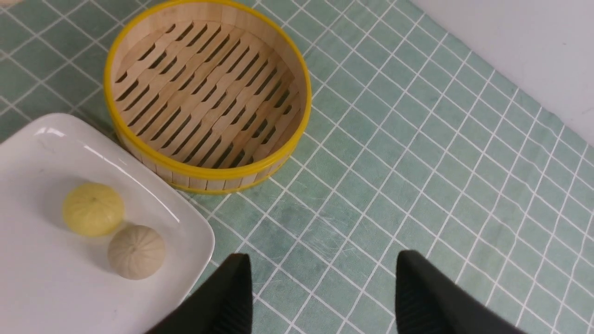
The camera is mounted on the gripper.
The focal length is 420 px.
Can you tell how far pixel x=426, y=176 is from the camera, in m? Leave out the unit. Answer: 0.569
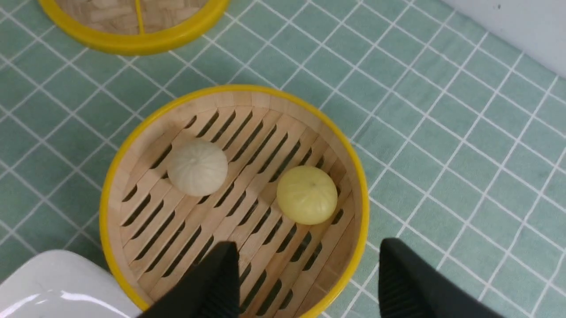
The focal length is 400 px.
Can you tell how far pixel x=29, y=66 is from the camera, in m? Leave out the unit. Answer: 0.436
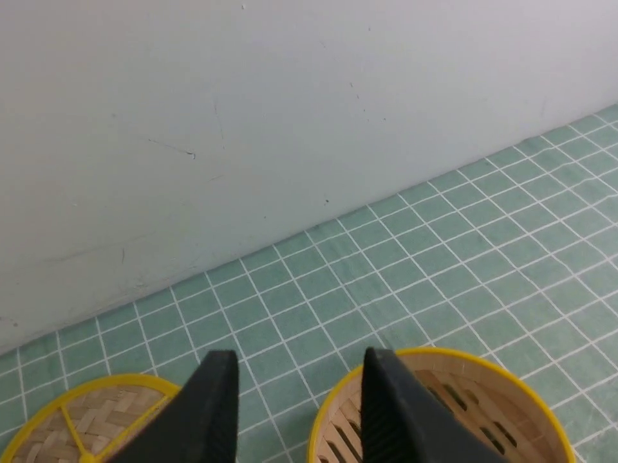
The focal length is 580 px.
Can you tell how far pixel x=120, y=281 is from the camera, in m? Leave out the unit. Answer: 0.704
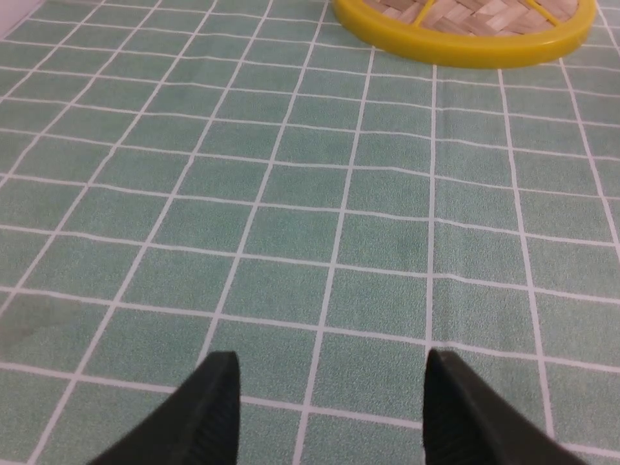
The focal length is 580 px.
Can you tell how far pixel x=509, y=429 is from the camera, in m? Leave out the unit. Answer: 0.086
